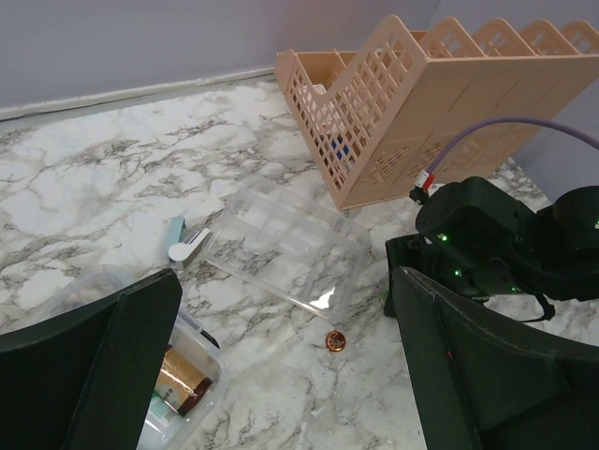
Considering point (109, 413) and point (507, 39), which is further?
point (507, 39)

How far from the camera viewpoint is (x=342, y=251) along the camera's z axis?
21.49 inches

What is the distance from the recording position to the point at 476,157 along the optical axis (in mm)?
597

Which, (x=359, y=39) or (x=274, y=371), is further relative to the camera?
(x=359, y=39)

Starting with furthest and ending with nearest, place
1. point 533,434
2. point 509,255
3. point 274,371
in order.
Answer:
point 274,371, point 509,255, point 533,434

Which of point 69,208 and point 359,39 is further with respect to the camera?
point 359,39

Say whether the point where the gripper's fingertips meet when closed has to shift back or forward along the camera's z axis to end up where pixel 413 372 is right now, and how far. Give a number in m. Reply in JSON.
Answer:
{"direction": "back", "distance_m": 0.024}

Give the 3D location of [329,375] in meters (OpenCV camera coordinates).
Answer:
(0.033, 0.180, 0.455)

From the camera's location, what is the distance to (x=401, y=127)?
0.438 m

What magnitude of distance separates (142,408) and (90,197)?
0.454m

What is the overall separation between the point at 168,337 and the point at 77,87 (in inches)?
22.51

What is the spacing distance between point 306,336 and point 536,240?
28.3 centimetres

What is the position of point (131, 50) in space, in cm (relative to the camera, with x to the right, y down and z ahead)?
(-26.0, -27.2, 55.1)

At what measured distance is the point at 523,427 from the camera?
6.6cm

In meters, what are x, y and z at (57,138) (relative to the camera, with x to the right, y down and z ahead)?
(-0.353, -0.132, 0.522)

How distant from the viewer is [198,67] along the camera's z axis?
2.097 feet

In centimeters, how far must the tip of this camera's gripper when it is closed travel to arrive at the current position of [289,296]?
34.9

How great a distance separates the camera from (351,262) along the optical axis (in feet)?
1.775

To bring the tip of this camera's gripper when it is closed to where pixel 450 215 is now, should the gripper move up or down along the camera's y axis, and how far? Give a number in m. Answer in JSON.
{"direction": "up", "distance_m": 0.031}

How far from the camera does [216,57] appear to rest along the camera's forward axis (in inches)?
25.18

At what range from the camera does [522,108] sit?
0.503 m

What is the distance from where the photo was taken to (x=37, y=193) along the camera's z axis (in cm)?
47.5

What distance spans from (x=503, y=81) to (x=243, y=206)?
0.370 meters

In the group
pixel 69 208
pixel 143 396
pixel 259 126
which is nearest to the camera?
pixel 143 396

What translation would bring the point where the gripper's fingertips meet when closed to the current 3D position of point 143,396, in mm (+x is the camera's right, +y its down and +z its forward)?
(-43, 34, -34)

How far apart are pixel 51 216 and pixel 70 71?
224mm

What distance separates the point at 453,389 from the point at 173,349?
1.147ft
